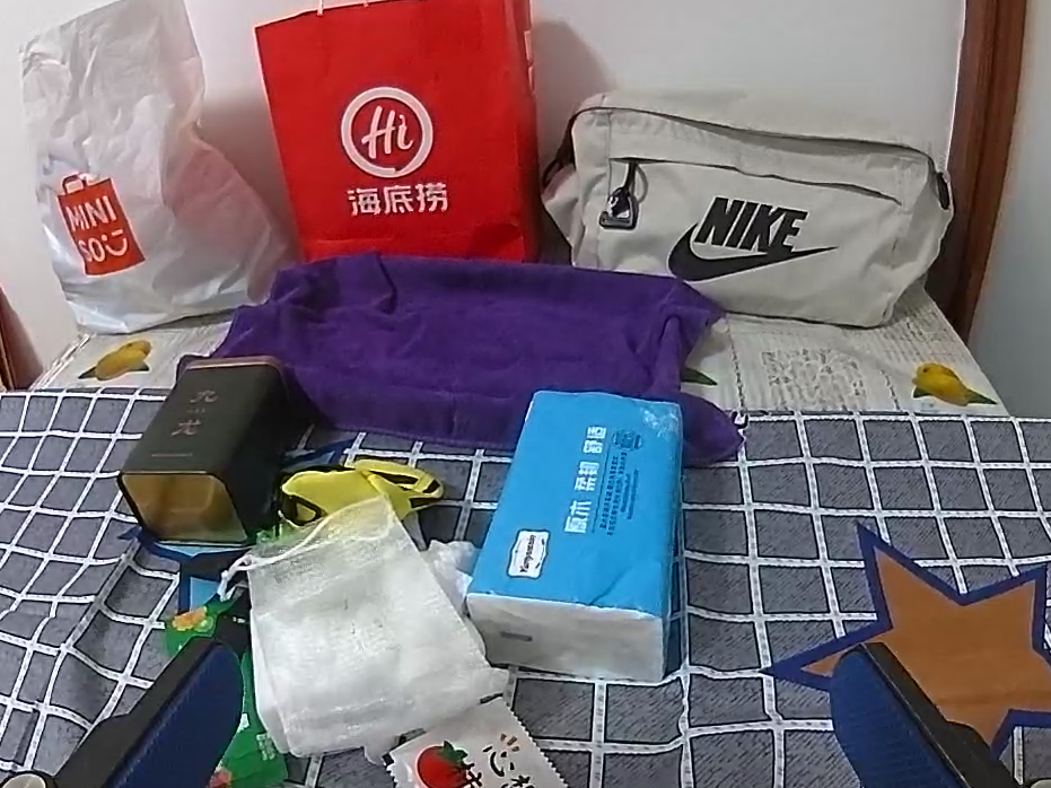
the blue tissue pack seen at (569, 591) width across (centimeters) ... 8.7
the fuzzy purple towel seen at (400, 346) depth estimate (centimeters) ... 55.6
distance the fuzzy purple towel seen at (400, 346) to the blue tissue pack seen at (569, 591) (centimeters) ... 32.3
